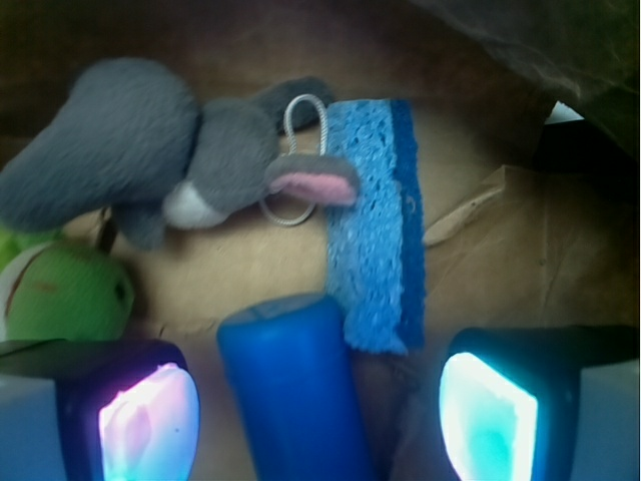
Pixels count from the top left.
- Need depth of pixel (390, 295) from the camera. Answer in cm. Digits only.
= 8
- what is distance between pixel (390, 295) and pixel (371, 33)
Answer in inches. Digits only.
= 3
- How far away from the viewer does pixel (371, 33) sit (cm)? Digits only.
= 9
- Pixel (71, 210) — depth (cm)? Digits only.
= 7
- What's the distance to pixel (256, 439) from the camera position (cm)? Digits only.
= 8
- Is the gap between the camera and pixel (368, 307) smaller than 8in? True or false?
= true
